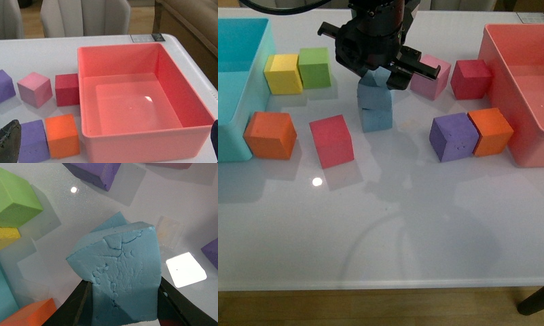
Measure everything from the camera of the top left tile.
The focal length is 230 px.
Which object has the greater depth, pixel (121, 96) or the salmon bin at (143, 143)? Pixel (121, 96).
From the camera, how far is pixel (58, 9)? 111.2 centimeters.
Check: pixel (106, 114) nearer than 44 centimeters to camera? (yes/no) No.
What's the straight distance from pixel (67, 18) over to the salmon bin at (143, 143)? 89.4 centimeters.
